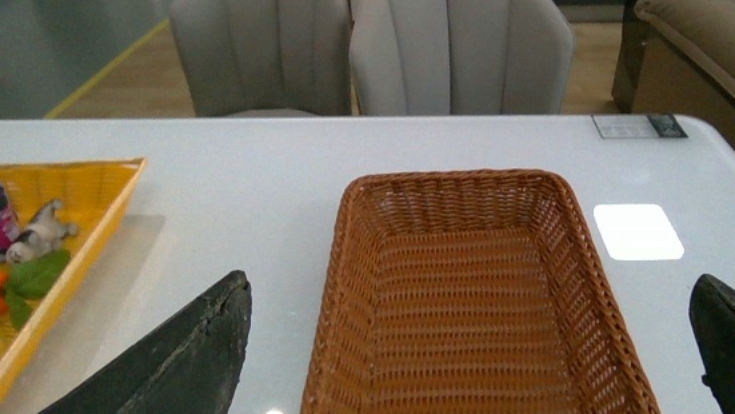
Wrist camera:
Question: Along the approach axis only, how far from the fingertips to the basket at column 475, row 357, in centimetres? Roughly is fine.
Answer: Looks like 24 cm.

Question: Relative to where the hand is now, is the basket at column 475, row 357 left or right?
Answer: I'm going with right.

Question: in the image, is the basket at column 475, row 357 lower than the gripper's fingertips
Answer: Yes.

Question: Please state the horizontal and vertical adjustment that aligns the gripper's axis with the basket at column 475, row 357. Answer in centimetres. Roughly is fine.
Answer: Shift 3 cm to the right and 31 cm down.

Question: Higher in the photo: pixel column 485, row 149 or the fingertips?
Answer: Pixel column 485, row 149 is higher in the photo.

